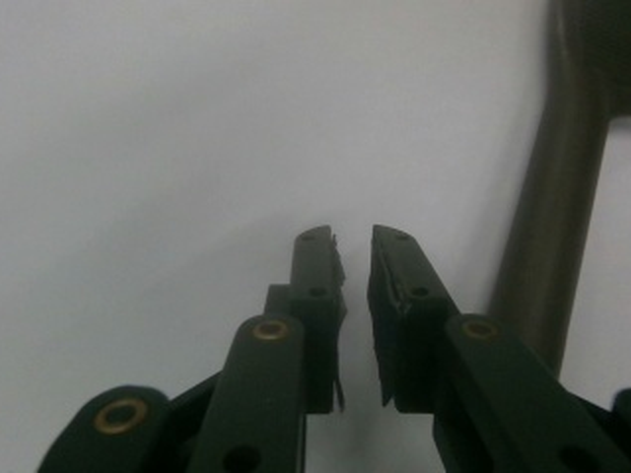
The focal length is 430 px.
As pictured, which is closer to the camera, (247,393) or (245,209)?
(247,393)

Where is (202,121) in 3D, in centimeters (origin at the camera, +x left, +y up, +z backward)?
(3.7, 3.8, -13.9)

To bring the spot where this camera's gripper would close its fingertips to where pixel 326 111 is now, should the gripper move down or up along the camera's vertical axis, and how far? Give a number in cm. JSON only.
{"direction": "up", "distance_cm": 4.8}

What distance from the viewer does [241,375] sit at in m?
0.061

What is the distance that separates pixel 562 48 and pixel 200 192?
0.129 m

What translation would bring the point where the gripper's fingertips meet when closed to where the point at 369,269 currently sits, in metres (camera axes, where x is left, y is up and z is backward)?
(-0.005, -0.002, 0.006)

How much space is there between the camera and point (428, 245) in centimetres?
12.8

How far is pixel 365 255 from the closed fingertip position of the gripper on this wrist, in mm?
8

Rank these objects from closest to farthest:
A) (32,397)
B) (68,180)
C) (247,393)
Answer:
(247,393) < (32,397) < (68,180)

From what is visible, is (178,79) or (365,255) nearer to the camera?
(365,255)

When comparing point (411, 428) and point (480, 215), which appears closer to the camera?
point (411, 428)

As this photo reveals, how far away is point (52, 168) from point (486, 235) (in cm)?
13.6

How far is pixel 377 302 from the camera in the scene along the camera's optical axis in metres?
0.091

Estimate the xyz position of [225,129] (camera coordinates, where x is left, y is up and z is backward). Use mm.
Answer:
(29, 35, -138)

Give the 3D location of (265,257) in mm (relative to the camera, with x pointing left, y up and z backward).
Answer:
(15, -6, -125)

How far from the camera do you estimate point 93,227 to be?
0.126 metres

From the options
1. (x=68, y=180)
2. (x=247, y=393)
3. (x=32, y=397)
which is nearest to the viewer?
(x=247, y=393)

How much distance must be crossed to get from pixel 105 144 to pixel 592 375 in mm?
151

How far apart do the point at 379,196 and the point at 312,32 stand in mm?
67

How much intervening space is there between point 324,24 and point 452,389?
13.3cm

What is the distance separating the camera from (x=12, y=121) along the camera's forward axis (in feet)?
0.447

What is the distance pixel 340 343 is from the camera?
0.110 meters

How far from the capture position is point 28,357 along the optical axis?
11.3 centimetres

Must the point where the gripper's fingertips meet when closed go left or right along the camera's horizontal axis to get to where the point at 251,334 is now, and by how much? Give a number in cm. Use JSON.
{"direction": "left", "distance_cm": 1.9}

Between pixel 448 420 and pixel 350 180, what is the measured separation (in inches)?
3.14

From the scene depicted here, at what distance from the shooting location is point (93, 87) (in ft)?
0.464

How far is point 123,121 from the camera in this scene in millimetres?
138
